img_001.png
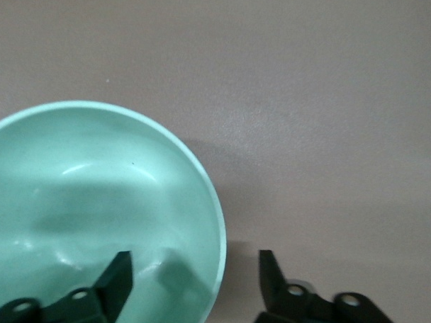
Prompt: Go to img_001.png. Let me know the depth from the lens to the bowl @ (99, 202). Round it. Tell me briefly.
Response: Somewhere near 16 cm.

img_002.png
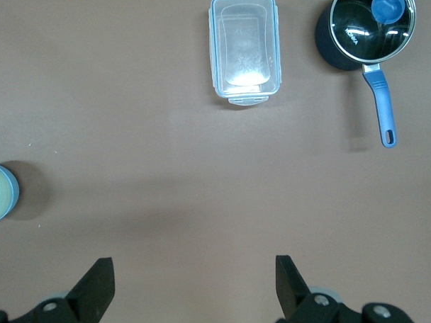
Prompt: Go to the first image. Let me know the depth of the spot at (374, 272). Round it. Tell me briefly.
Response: 18 cm.

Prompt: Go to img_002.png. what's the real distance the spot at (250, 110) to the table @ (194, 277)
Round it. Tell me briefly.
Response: They're about 41 cm apart.

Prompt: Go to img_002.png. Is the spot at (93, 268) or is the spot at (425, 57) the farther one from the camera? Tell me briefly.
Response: The more distant is the spot at (425, 57).

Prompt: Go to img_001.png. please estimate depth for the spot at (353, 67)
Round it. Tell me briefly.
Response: Close to 19 cm.

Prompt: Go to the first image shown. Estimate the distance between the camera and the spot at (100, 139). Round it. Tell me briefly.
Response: Somewhere near 15 cm.

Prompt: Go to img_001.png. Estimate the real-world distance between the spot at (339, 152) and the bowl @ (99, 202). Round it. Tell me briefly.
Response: 16 cm

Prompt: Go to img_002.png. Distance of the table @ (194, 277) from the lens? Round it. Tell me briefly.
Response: Approximately 65 cm.

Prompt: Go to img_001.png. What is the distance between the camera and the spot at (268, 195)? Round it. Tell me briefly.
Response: 18 cm, roughly.

